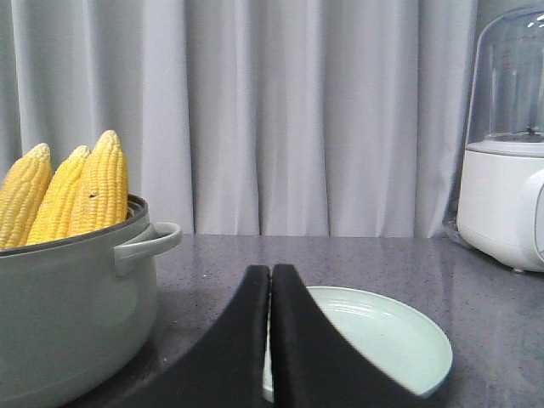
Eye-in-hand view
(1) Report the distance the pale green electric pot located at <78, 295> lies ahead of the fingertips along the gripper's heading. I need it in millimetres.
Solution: Roughly 155 millimetres.
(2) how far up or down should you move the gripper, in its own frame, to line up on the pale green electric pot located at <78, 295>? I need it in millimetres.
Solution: 107 millimetres down.
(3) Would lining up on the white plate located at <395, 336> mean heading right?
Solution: Yes.
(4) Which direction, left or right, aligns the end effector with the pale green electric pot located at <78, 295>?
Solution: Left.
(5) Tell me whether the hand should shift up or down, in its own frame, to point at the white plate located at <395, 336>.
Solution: Down.
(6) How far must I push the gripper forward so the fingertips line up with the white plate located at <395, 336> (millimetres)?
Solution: Roughly 216 millimetres.
